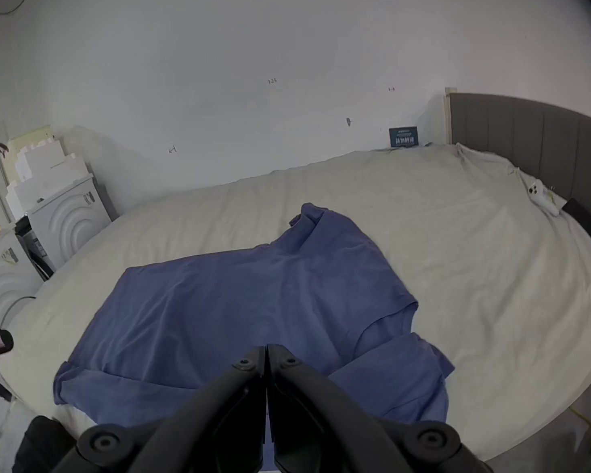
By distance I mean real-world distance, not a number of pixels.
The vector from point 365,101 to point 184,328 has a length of 1252 millimeters.
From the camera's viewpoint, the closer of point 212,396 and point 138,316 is point 212,396.
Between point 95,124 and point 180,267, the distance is 1395 millimeters.
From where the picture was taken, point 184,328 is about 327 millimeters away.
